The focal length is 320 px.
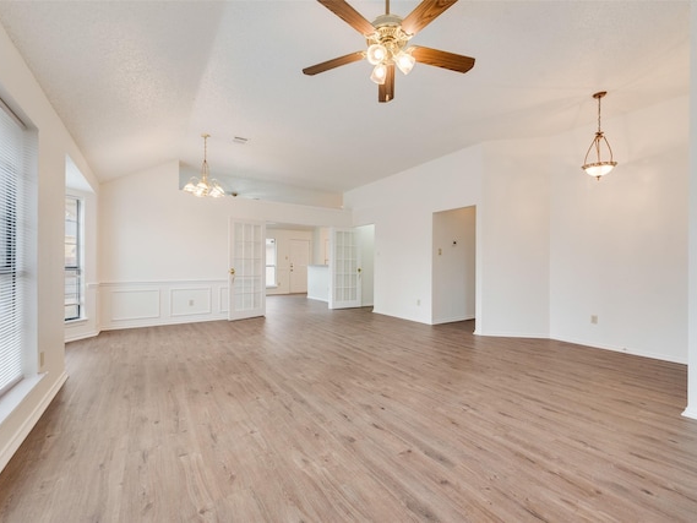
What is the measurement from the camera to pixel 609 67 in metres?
2.96

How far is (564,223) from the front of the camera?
15.1ft

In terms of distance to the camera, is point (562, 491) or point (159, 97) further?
point (159, 97)

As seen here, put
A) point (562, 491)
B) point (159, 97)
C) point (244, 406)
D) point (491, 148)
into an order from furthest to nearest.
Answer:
point (491, 148)
point (159, 97)
point (244, 406)
point (562, 491)

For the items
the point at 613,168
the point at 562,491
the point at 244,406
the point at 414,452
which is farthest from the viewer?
the point at 613,168

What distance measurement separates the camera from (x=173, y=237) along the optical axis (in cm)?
615

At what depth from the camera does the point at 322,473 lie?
5.94 feet

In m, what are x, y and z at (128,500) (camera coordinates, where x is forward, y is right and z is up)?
(1.64, -1.08, -1.18)

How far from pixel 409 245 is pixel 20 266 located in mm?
5385

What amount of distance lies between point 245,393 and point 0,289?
71.5 inches

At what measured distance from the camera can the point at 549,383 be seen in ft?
9.89

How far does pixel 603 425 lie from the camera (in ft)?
7.31

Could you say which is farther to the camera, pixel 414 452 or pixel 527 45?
pixel 527 45

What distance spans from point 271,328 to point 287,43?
434cm

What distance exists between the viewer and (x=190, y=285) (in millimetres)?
6298

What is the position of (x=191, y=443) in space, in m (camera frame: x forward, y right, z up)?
(2.13, -1.01, -1.19)

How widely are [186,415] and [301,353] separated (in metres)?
1.78

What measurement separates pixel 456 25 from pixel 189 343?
494cm

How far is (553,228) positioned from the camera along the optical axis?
4.73 m

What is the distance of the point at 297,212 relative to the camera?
753cm

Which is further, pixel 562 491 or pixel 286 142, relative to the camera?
pixel 286 142

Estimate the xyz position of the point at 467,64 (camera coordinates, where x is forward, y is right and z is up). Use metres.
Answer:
(2.20, 0.84, 1.38)

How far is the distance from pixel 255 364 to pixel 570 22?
4359 mm
